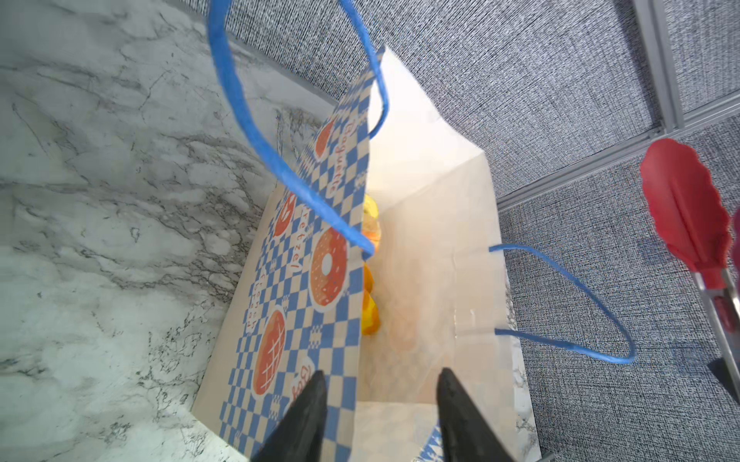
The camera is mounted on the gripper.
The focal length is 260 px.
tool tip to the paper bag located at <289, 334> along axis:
6 centimeters.
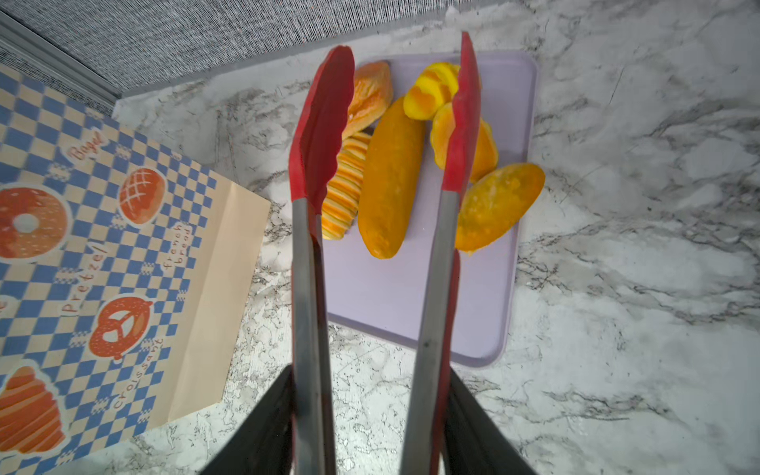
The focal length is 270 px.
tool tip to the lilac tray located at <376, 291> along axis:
21 centimeters.
